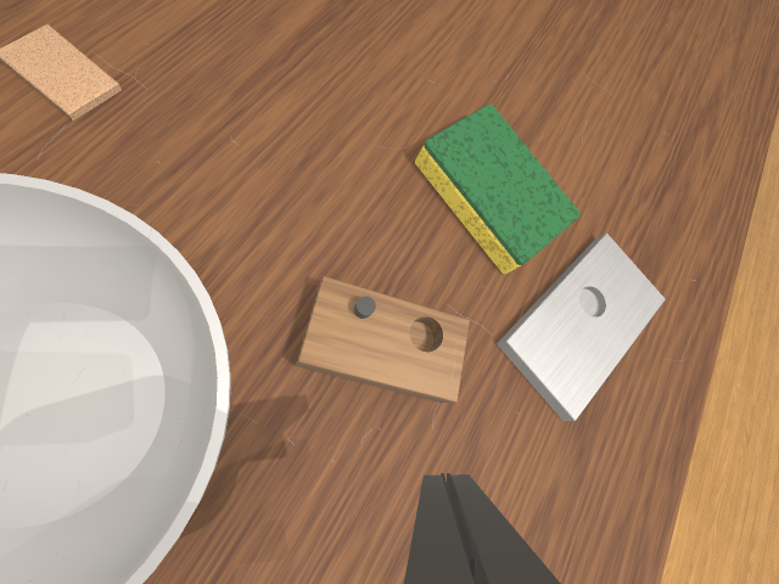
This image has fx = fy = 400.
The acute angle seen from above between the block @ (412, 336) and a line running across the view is 13°.
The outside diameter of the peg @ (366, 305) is 1 centimetre.
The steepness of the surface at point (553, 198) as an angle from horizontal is 0°.
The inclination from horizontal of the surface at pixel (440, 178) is 89°.
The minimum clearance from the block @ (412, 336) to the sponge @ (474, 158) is 5 centimetres.
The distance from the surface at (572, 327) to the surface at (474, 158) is 13 centimetres.
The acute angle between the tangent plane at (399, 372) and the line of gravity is 90°.
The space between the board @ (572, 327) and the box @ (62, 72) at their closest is 28 centimetres.
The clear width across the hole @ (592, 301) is 2 centimetres.
